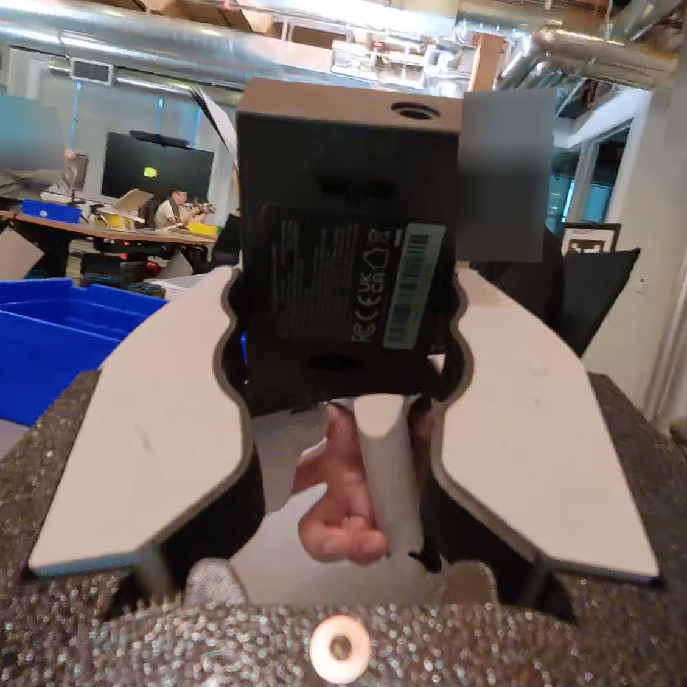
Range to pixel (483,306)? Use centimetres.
about 10.8 centimetres

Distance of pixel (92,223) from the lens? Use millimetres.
about 3603 millimetres

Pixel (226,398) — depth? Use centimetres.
about 8.5 centimetres

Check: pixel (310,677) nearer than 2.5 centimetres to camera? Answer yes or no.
no

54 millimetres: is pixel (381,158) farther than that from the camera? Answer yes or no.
yes

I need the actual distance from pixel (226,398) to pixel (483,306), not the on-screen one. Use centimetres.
about 5.9 centimetres

